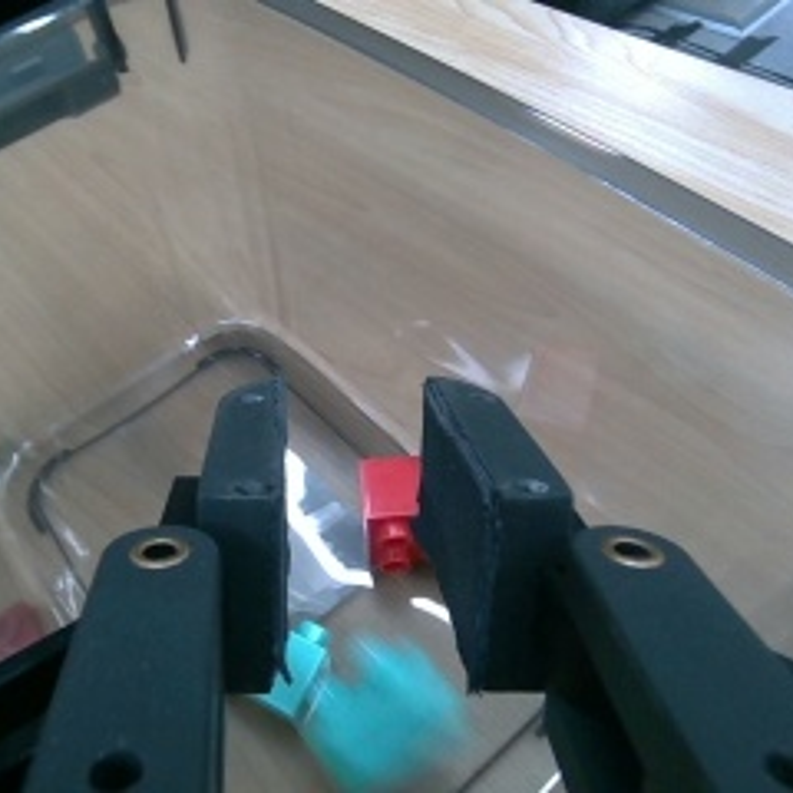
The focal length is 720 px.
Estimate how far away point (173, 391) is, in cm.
27.0
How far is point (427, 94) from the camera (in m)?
0.16
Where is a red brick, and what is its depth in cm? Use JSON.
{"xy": [391, 507], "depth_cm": 19.7}
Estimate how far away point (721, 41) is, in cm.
145.1
